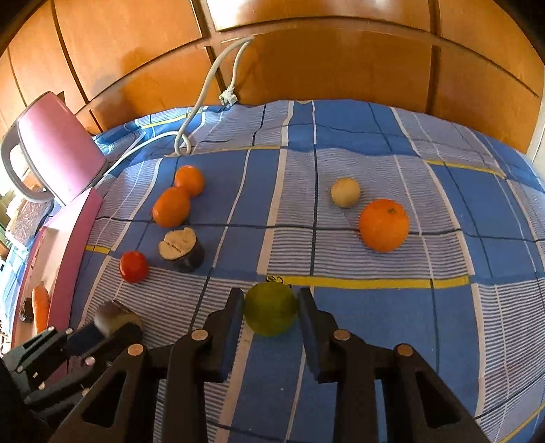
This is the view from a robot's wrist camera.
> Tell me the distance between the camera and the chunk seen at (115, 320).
4.2 in.
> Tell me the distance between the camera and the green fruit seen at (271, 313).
4.4 in.
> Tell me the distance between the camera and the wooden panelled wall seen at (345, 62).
10.7 in.
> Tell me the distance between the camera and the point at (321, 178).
8.2 in.
